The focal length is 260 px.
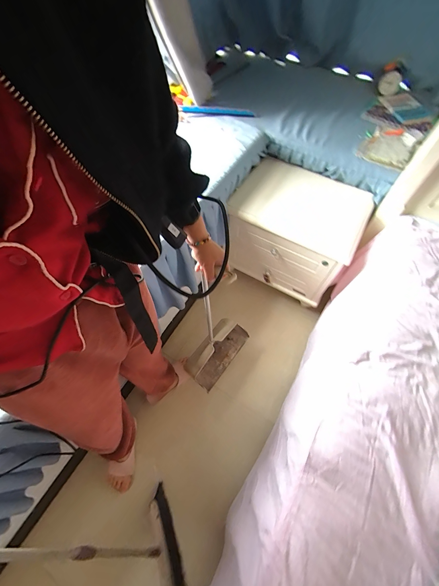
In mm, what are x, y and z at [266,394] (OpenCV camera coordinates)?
(208, 449, 1148)

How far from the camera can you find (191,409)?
120.5cm

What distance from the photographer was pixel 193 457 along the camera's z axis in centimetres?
110.9

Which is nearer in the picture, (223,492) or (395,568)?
(395,568)

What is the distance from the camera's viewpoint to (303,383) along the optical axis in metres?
0.899

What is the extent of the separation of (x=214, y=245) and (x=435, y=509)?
72.7 cm

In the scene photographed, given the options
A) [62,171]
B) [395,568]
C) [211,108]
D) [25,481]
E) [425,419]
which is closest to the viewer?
[62,171]

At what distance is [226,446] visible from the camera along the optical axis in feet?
3.649

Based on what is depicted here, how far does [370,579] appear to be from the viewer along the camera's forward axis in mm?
496

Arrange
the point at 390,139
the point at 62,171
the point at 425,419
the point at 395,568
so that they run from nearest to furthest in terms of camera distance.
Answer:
the point at 62,171 < the point at 395,568 < the point at 425,419 < the point at 390,139

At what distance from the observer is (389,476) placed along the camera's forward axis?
0.575 meters

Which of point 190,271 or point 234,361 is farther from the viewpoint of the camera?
point 234,361

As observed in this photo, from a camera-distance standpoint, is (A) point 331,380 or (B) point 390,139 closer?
(A) point 331,380

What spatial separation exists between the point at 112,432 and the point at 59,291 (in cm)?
59.1

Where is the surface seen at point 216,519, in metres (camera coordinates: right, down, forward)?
(-0.010, 0.846, 0.967)

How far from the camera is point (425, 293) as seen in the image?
788 millimetres

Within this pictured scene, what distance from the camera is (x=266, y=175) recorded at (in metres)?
1.184

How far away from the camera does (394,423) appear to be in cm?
62.0

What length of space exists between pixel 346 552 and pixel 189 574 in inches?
27.33

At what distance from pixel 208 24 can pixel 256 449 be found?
2.042 metres

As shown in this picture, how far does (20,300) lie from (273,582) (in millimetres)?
680

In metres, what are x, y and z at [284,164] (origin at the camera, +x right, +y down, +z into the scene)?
(0.284, -0.566, 1.140)

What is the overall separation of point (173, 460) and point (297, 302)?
91.7 centimetres
